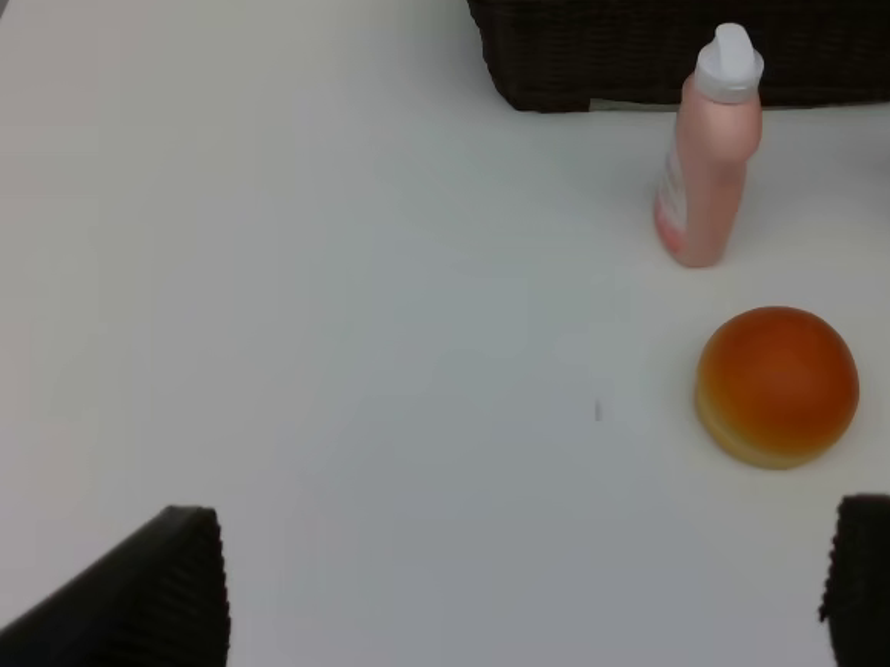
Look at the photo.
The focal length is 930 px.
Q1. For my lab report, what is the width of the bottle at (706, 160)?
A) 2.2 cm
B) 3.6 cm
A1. B

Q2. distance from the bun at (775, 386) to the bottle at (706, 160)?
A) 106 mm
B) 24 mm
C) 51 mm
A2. A

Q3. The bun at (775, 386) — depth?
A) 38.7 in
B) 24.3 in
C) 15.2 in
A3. C

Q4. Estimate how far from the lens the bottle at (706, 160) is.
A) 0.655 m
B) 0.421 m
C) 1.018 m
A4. B

